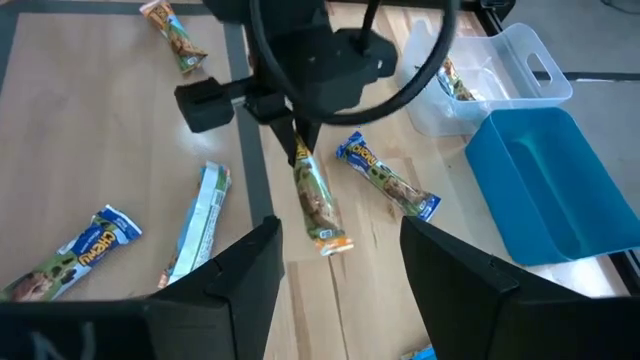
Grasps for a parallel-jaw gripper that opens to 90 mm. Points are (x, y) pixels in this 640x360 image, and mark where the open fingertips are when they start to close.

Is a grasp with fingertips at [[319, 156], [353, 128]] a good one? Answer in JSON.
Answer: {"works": false, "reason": "slips"}

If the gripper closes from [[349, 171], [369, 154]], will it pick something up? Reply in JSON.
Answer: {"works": true}

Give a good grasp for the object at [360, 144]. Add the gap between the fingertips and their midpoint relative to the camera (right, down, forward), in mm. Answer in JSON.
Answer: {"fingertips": [[365, 199], [397, 166]], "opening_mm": 65, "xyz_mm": [75, 4, 386]}

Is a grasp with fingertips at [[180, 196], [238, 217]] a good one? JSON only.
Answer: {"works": true}

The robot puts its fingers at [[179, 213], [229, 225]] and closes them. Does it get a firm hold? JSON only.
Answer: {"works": true}

